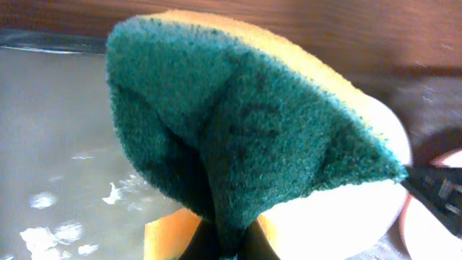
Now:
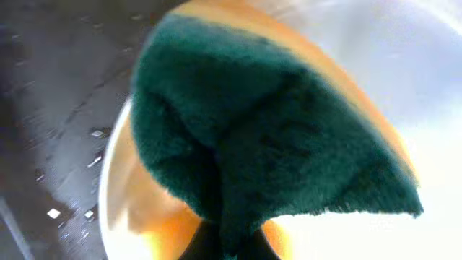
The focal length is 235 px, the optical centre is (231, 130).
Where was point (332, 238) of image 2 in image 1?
[332, 200]
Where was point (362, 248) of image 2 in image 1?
[345, 207]
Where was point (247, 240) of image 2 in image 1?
on the gripper
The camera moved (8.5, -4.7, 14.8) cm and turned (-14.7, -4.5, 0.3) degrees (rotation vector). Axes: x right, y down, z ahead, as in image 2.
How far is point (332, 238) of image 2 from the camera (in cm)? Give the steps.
In image 1: (332, 200)
Lens distortion: small
Corrected for the turn = (332, 200) rotated by (14.7, 4.5, -0.3) degrees = (350, 139)
Disparity in y = 139 - 238 = -99 px
Pixels from centre = 139 - 130 = 9 px
Depth = (focal length * move down - pixels from centre * move ahead) / disparity = (235 * (-4.7) - 9 * 14.8) / (-99) = (-1104.5 - 133.2) / (-99) = -1237.7 / (-99) = 12.5 cm
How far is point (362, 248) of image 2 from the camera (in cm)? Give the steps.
In image 1: (345, 207)
Lens distortion: small
Corrected for the turn = (345, 207) rotated by (14.7, 4.5, -0.3) degrees = (363, 145)
Disparity in y = 145 - 248 = -103 px
Pixels from centre = 145 - 130 = 15 px
Depth = (focal length * move down - pixels from centre * move ahead) / disparity = (235 * (-4.7) - 15 * 14.8) / (-103) = (-1104.5 - 222) / (-103) = -1326.5 / (-103) = 12.9 cm
